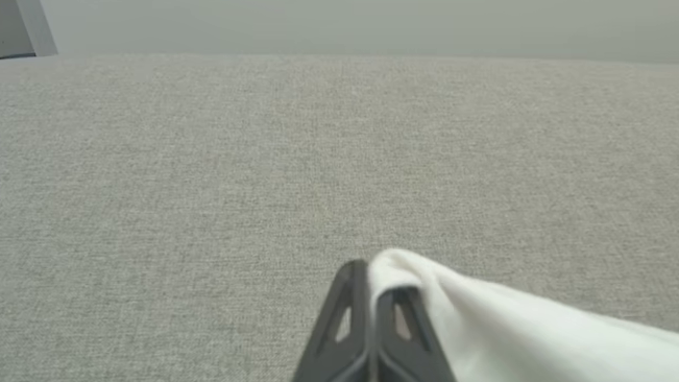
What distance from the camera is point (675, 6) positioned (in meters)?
0.59

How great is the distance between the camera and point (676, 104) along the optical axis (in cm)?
33.2

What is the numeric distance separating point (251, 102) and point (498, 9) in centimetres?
40.0

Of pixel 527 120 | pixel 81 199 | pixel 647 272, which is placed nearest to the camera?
pixel 647 272

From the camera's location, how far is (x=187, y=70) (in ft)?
1.21

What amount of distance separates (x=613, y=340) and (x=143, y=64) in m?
0.37

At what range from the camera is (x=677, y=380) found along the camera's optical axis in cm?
9.2

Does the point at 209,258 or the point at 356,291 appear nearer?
the point at 356,291

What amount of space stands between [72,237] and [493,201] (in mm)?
193

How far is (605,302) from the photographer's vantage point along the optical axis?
194mm

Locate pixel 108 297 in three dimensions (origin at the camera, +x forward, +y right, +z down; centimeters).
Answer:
(19.7, -9.0, 4.2)

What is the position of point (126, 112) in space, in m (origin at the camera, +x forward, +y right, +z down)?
(0.309, -0.126, -0.047)

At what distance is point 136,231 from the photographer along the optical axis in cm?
22.6

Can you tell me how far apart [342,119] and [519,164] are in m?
0.10

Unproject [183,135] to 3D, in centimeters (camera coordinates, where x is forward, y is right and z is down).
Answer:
(28.8, -8.7, -3.1)

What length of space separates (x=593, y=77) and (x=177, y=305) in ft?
1.09

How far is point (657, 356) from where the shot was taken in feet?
0.31

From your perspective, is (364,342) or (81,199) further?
(81,199)

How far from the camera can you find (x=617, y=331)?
0.10 meters

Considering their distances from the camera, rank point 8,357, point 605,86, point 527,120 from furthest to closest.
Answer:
point 605,86, point 527,120, point 8,357

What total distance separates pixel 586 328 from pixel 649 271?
0.14 meters

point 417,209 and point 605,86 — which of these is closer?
point 417,209

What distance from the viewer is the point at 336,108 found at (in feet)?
1.03
